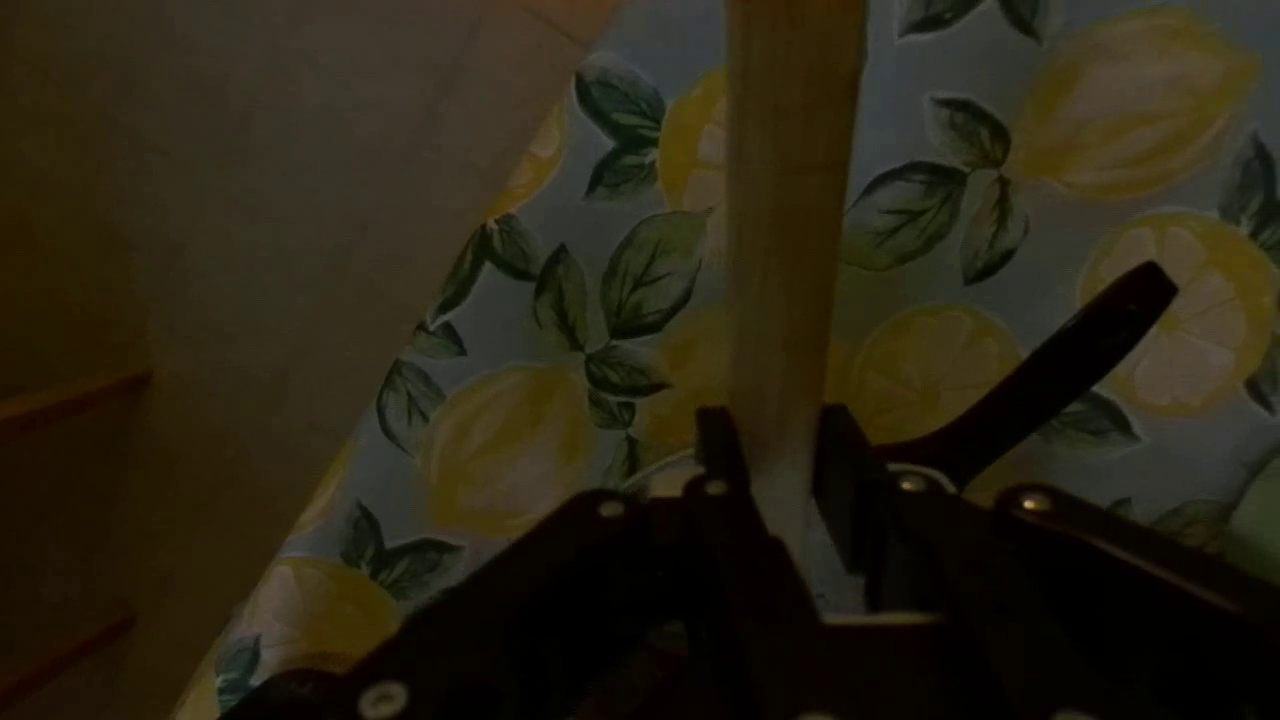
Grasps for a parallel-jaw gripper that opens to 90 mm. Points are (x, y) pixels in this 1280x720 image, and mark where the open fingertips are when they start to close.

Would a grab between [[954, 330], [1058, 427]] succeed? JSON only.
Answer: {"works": true}

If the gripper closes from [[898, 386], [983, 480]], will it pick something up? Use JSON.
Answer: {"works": true}

